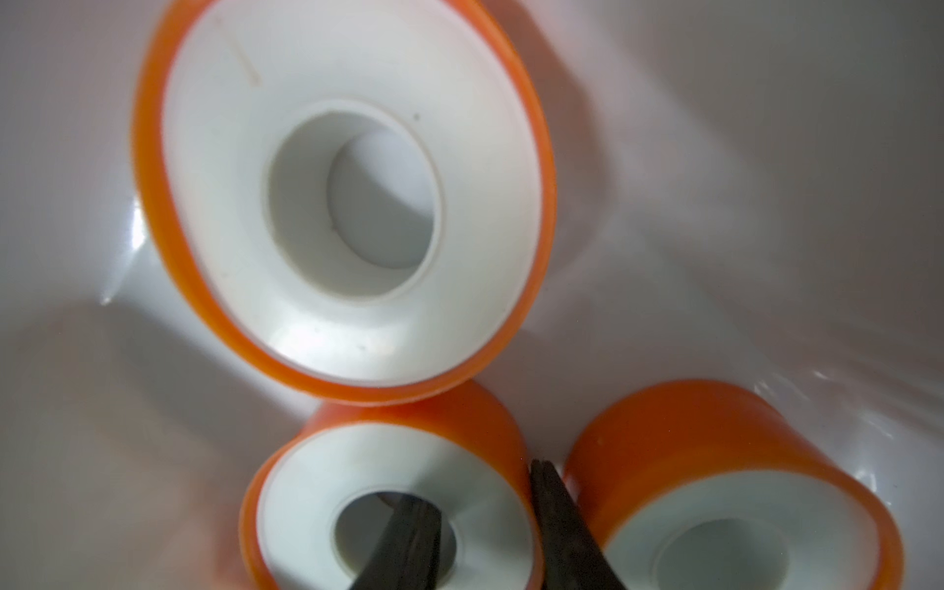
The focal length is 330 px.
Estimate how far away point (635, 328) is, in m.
0.089
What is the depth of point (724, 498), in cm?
7.0
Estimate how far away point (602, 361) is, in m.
0.092
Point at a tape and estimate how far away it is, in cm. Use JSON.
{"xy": [440, 449], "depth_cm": 7.1}
